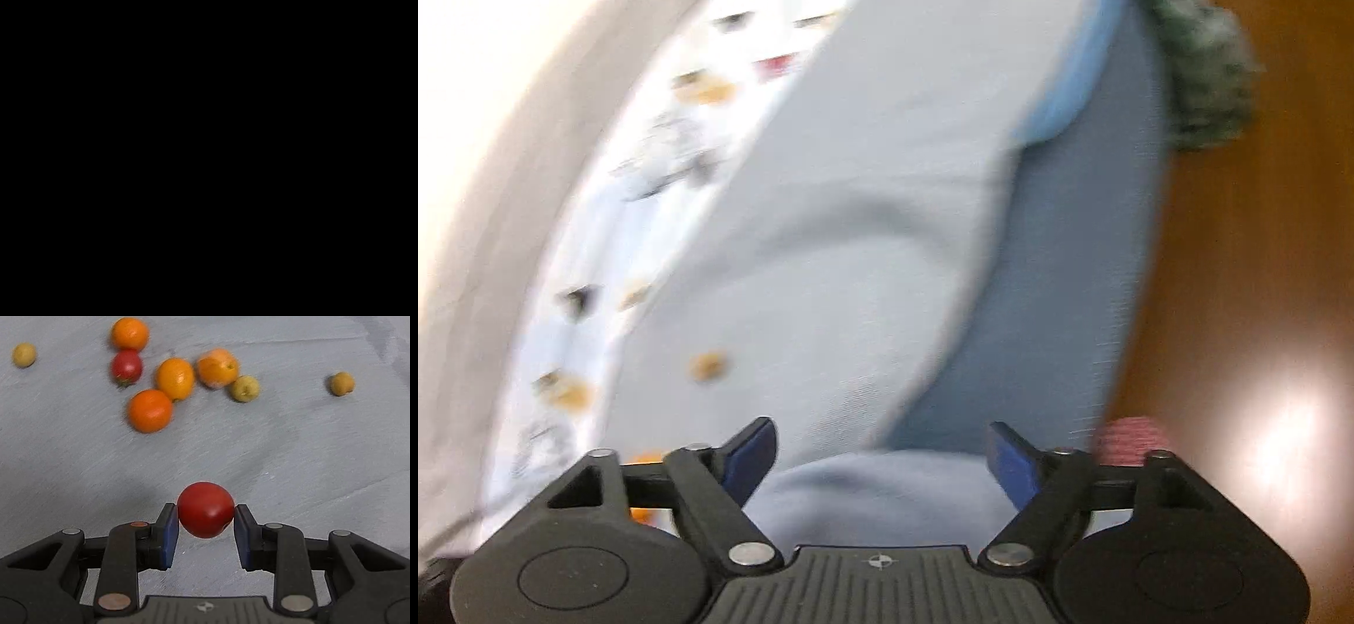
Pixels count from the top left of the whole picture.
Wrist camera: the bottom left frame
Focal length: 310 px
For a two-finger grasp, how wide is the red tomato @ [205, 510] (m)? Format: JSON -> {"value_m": 0.027}
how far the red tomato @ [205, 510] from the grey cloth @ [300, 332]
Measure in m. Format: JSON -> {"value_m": 0.281}
